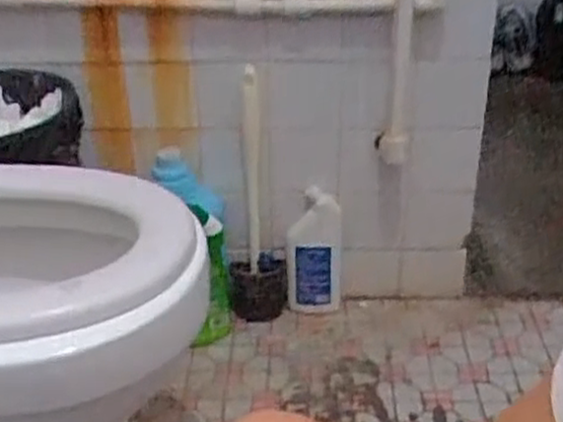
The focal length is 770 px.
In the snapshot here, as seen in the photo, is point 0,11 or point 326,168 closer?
point 0,11

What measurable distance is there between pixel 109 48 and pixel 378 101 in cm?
41.7

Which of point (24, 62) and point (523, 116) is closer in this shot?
point (24, 62)

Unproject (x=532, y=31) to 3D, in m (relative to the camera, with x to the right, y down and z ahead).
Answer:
(0.831, -0.595, 2.586)

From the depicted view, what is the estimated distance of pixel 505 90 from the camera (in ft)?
8.586

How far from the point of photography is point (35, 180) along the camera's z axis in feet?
2.791

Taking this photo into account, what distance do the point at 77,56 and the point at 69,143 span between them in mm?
200

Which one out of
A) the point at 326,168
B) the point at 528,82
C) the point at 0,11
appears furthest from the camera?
the point at 528,82

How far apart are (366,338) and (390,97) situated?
393 millimetres

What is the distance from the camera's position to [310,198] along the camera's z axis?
4.164 ft

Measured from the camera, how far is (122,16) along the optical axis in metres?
1.125

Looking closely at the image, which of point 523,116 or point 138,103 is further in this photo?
point 523,116

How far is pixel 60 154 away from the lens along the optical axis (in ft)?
3.357

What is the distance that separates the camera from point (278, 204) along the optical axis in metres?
1.280

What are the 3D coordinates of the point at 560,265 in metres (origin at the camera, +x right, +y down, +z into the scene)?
(0.517, 0.102, 1.453)

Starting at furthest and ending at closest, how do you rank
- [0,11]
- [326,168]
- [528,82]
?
[528,82] > [326,168] > [0,11]

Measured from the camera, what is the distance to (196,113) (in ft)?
3.969

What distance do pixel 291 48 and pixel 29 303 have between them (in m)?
0.637

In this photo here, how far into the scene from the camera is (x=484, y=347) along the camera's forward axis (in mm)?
1262

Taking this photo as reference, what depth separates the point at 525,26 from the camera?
2.555 m

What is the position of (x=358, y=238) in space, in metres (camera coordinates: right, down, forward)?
(0.131, 0.046, 1.320)

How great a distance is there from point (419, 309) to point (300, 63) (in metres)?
0.485

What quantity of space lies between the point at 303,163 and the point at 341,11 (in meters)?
0.245
